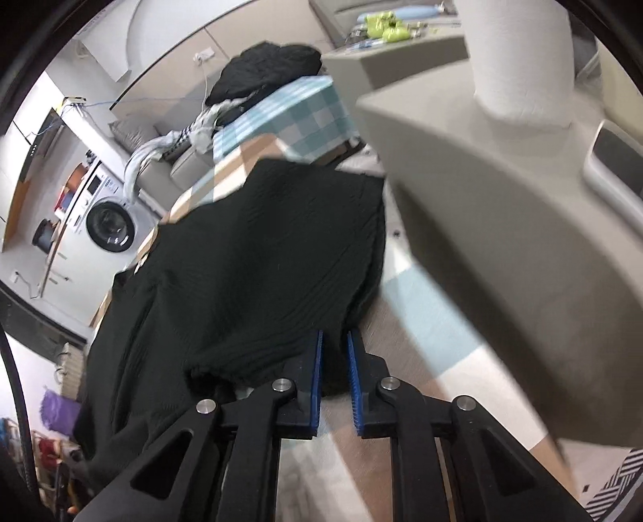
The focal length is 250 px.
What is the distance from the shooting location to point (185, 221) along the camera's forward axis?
12.39 inches

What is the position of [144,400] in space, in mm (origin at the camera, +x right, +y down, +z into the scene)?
(-185, 120, 167)

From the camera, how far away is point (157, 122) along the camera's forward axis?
1.38 meters

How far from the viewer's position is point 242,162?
33.6 cm

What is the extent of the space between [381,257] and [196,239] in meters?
0.23

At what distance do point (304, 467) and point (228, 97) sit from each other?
1785mm

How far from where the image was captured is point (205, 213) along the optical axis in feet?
0.93

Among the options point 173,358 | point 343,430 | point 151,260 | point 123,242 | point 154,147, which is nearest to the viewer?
point 343,430

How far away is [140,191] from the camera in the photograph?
1.30 meters

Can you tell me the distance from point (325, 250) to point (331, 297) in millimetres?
41

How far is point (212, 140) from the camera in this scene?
1214 mm

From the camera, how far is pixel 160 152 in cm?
126.6

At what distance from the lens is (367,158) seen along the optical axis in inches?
38.56

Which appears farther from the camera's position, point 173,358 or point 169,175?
point 169,175

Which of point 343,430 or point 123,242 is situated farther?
point 123,242

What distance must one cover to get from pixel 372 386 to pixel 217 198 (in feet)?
1.07

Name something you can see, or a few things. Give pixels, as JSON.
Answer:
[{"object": "beige counter", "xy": [502, 225]}]

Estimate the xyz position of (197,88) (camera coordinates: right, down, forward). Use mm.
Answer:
(-1116, -1578, 1346)
